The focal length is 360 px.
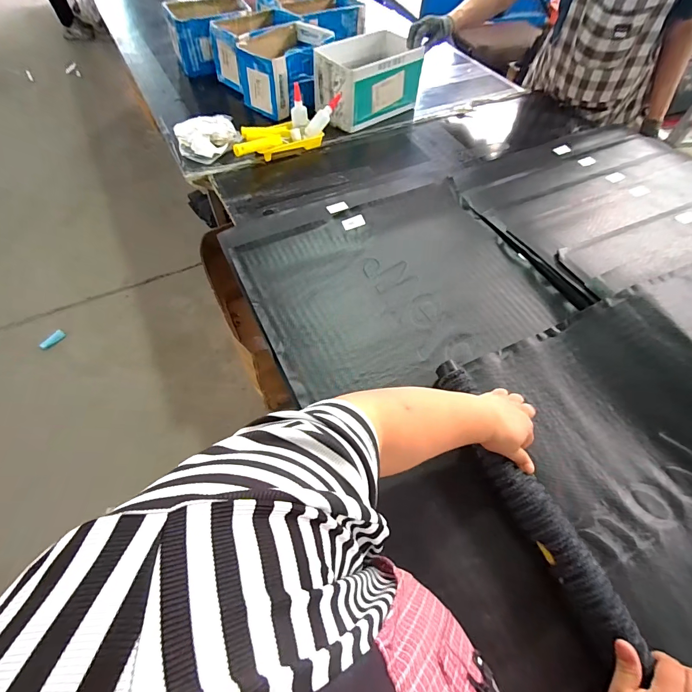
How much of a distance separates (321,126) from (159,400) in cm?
132.2

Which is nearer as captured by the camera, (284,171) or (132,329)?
(284,171)

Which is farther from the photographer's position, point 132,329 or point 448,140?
point 132,329

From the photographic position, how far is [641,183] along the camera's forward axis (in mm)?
946

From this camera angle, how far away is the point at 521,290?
0.765 meters

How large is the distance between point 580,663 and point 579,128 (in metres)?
1.434

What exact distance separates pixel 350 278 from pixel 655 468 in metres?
0.615

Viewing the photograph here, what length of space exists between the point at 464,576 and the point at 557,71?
61.32 inches

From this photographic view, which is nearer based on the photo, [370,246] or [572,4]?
[370,246]

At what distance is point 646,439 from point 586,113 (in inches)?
48.22

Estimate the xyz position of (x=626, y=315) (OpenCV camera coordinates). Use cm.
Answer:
(51.5, -5.6, 65.9)

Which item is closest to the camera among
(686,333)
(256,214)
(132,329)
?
(686,333)

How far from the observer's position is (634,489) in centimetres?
55.2

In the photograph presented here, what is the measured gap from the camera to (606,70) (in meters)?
1.142

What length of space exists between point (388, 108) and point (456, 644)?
49.71 inches

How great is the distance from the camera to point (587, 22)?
1.082 metres

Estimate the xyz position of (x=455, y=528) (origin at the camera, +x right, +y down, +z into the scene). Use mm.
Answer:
(156, 261, 513)

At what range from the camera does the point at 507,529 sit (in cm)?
50.6

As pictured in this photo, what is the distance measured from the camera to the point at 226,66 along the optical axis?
118.3cm

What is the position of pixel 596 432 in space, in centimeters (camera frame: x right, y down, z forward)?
(41.4, 14.2, 59.4)

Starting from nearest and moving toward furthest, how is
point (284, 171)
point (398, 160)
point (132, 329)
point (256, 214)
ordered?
point (256, 214) → point (284, 171) → point (398, 160) → point (132, 329)

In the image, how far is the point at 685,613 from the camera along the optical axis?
1.534ft

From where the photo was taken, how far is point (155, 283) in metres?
1.763
